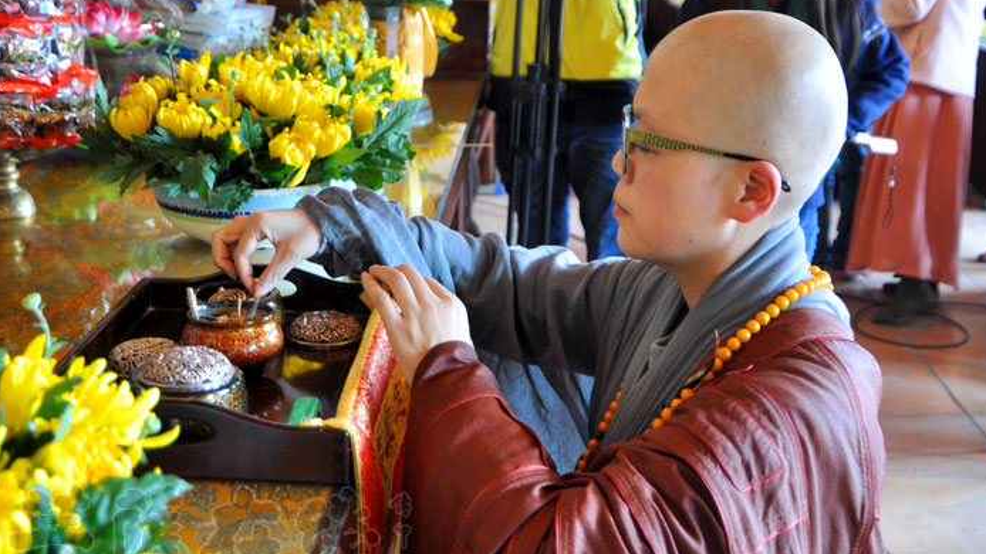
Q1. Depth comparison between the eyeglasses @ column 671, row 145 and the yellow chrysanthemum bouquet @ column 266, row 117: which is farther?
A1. The yellow chrysanthemum bouquet, it's more distant.

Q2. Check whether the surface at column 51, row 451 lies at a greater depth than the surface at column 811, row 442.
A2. No.

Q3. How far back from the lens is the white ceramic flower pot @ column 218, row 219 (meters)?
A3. It's about 2.12 metres away.

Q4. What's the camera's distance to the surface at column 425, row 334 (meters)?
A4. Roughly 1.67 metres.

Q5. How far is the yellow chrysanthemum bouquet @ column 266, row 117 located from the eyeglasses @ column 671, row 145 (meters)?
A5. Around 0.59 metres, point to point.

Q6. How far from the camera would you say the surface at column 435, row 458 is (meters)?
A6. Somewhere near 1.56 metres.

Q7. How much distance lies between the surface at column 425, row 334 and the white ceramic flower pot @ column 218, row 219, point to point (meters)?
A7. It comes to 0.54 metres.

